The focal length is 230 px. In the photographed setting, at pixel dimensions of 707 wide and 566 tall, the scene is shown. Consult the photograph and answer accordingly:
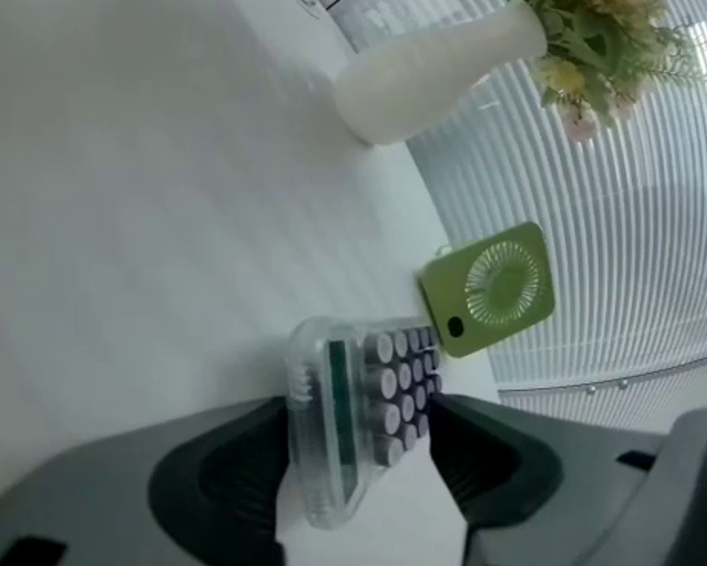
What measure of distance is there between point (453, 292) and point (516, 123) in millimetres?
321

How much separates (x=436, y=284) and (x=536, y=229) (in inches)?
5.24

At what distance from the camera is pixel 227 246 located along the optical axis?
10.1 centimetres

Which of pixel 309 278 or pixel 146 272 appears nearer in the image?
pixel 146 272

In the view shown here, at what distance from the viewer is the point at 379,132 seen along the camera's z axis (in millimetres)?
225

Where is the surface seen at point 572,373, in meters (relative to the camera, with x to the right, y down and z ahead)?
(0.620, 0.255, 0.475)

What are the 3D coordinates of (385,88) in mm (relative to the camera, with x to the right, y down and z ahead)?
(29, -188, 184)

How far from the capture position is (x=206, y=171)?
98 mm

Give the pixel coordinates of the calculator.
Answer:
[358,410]

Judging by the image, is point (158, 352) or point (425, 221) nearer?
point (158, 352)

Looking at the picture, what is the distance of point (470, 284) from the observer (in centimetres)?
24.4

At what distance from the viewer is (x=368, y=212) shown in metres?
0.22

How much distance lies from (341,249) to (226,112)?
11.8 centimetres

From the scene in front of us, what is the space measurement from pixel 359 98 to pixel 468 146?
0.809 feet

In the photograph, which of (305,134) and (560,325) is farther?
(560,325)

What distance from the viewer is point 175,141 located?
0.09m

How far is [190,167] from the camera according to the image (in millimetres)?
91

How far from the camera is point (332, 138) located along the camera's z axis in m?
0.20
